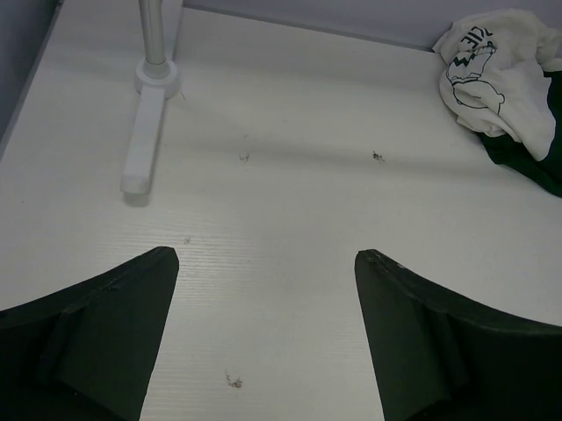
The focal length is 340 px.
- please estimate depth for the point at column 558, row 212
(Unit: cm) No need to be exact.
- 52 centimeters.
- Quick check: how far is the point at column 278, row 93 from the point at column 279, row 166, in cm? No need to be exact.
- 13 centimeters.
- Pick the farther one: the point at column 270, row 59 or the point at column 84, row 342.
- The point at column 270, row 59.
